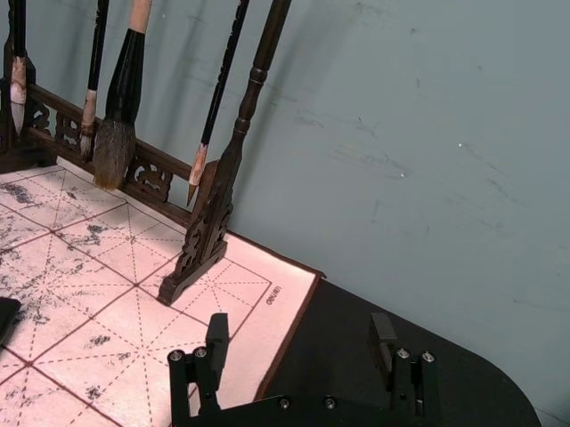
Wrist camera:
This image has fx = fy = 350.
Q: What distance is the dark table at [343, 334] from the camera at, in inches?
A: 13.8 in
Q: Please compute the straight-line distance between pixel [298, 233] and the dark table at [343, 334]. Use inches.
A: 5.1 in
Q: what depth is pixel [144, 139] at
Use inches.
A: 17.6 in
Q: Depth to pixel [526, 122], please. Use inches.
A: 12.9 in
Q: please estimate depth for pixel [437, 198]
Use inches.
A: 14.6 in
